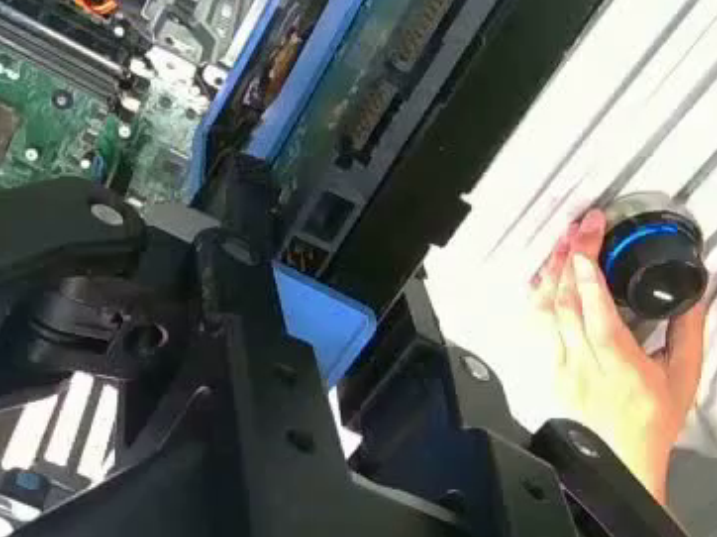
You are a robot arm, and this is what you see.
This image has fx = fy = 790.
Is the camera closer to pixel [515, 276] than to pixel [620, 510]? No
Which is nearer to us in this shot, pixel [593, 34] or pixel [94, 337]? Pixel [94, 337] sits closer.
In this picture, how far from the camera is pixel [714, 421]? 77.9 cm.
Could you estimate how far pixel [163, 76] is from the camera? 42.3 cm, roughly.
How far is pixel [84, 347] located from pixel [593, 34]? That's roughly 41.0 cm.
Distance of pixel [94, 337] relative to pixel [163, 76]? ~33.9 cm
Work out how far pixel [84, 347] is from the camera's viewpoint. Somewhere near 10.9 cm.
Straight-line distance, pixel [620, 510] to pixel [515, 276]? Somewhere around 43.0 cm.
